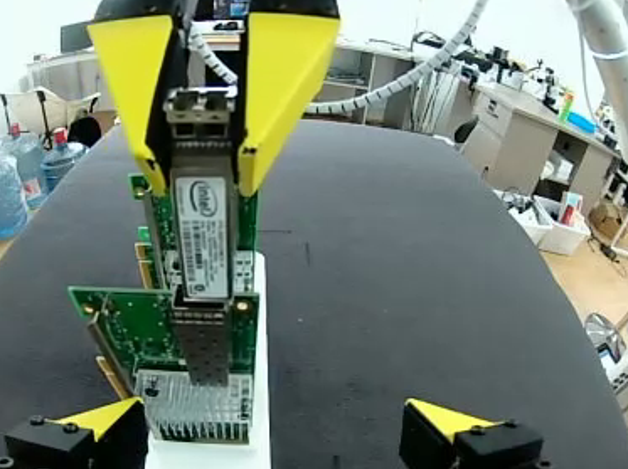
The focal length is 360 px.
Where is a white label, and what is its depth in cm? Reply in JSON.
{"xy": [197, 195], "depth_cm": 8.4}
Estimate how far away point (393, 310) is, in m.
0.31
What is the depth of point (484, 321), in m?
0.31
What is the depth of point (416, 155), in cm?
57.2
